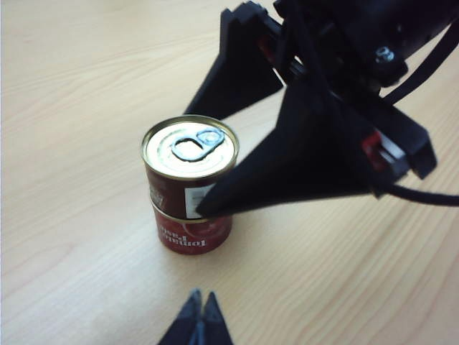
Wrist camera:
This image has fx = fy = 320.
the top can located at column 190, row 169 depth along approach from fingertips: 0.087 m.
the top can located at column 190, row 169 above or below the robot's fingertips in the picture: Above.
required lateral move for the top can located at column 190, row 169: Left.
